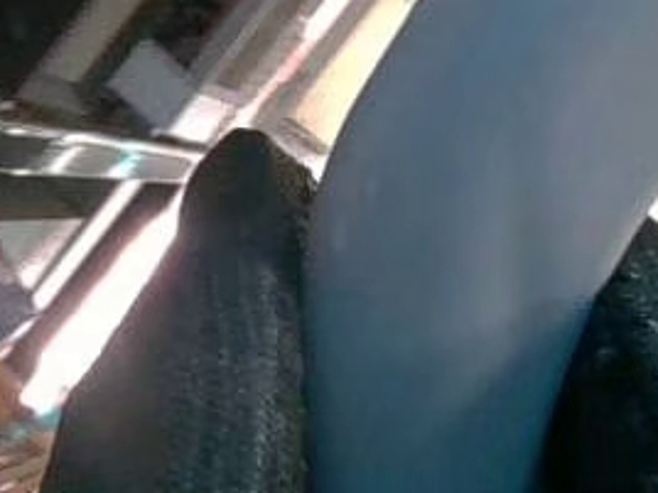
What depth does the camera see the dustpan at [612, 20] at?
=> approx. 2.4 inches
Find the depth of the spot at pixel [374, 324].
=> approx. 2.7 inches
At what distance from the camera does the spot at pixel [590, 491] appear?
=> approx. 2.6 inches
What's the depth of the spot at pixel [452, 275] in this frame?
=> approx. 2.6 inches
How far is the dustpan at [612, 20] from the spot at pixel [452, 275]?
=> approx. 0.8 inches
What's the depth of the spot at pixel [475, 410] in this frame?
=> approx. 2.7 inches
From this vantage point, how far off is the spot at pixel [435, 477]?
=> approx. 2.8 inches
